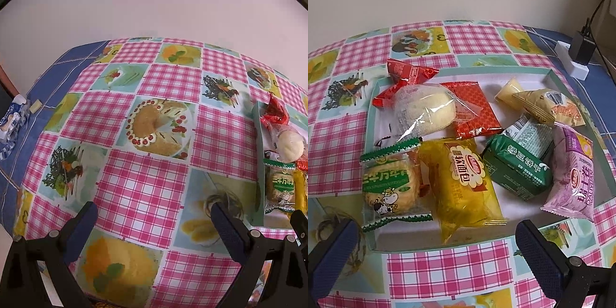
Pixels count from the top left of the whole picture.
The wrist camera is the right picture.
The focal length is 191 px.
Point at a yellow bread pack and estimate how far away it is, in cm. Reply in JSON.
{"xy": [464, 185], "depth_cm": 15.1}
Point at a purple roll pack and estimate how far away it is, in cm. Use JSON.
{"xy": [572, 177], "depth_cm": 13.5}
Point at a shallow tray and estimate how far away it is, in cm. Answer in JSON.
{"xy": [554, 78], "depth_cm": 24.9}
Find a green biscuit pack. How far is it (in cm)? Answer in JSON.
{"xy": [518, 167], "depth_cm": 16.0}
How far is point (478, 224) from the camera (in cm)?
15.9
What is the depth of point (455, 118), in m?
0.202
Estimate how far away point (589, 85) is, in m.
0.278
